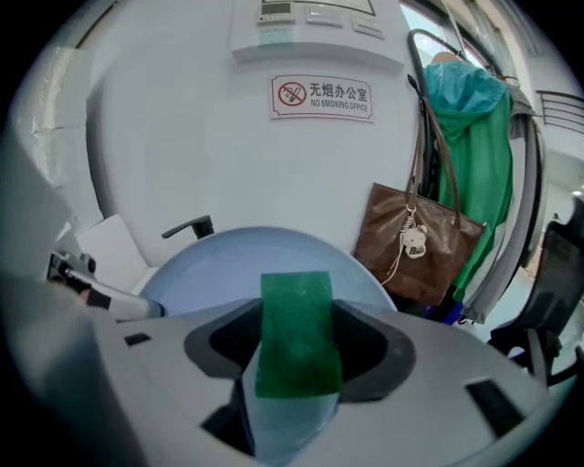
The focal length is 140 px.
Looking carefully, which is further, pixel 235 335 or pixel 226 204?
pixel 226 204

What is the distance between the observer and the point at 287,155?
0.983 feet

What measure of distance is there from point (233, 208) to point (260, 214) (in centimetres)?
7.5

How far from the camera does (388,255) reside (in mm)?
325

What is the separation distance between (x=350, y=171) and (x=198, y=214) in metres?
0.426

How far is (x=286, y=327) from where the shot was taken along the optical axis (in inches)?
3.67

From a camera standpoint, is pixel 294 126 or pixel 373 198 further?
pixel 373 198

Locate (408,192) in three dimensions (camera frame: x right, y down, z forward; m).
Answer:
(0.298, -0.105, 0.299)

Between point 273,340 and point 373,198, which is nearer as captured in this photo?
point 273,340

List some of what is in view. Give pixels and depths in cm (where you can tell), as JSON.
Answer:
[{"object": "brown bag", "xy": [416, 247], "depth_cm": 26.7}, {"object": "plate", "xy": [227, 269]}, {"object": "green garment", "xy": [478, 155]}]

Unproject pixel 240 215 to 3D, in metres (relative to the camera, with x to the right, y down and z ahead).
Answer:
(-0.149, -0.045, 0.353)

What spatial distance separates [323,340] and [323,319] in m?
0.019

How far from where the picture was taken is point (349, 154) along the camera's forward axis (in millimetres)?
303

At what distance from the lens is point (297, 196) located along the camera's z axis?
34.3 cm

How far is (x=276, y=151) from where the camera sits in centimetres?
29.5

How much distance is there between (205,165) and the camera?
0.288 meters

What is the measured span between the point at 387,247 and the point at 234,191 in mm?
423

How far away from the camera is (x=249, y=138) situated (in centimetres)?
27.5
